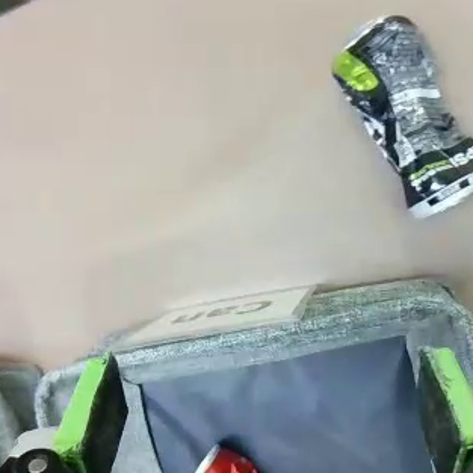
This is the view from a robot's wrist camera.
(1) Find the true width of the dark can.
Solution: Approximately 5.5 cm.
(2) What's the 3D distance the basket at (377,306) to the dark can at (410,115)?
Solution: Approximately 11.8 cm.
(3) At what distance from the camera does the basket appear?
Solution: Approximately 29.1 cm.
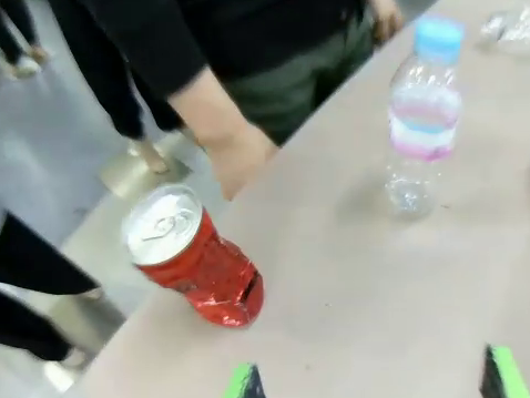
(4) Find the true width of the red can.
Solution: Approximately 4.4 cm.
(5) At what distance from the camera does the red can appear?
Solution: Approximately 20.6 cm.
